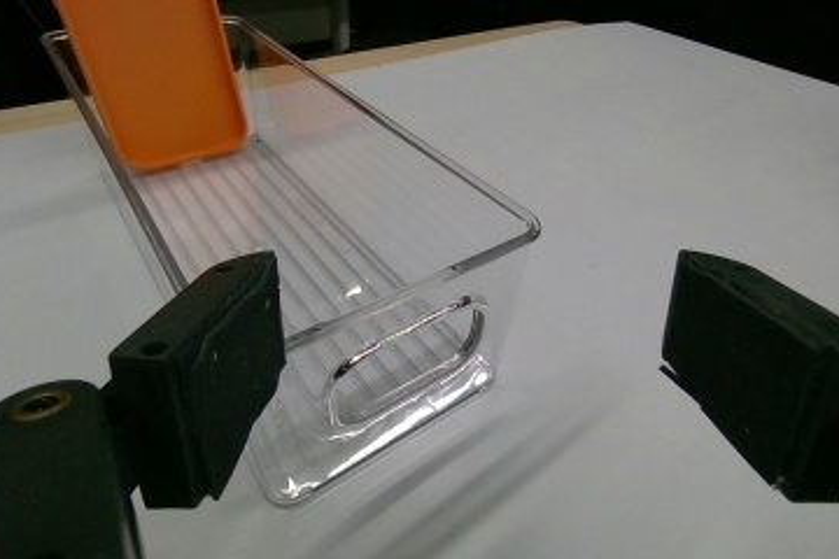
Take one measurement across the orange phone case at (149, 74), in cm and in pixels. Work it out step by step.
Physical size ≈ 7.2 cm
Opposite edges: (91, 89), (226, 55)
Size in pixels = sqrt((226 - 91)^2 + (89 - 55)^2) = 139 px
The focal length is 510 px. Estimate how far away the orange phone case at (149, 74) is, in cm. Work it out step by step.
Distance from the camera = focal length * physical size / size in pixels = 510 * 7.2 / 139 = 26.4 cm
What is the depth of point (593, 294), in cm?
24.4
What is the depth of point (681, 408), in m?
0.197
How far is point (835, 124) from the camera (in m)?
0.442
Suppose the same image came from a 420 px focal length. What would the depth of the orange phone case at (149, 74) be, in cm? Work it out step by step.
Distance from the camera = focal length * physical size / size in pixels = 420 * 7.2 / 139 = 21.8 cm
